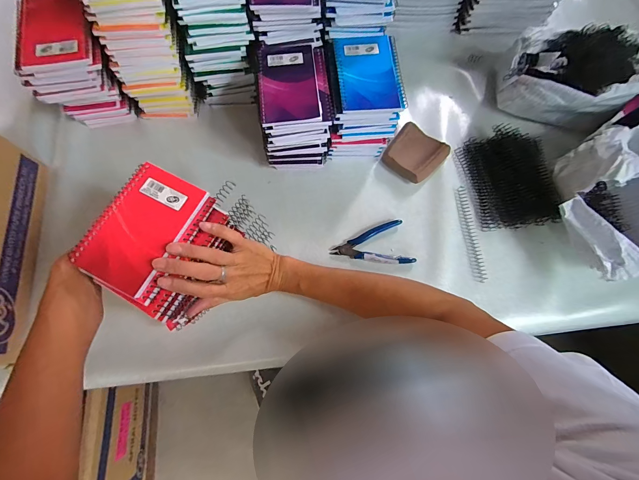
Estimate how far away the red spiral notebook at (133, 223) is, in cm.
31.1
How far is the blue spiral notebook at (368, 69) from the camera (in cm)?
41.5
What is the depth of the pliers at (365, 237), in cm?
45.2
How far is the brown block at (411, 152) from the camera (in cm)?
49.5
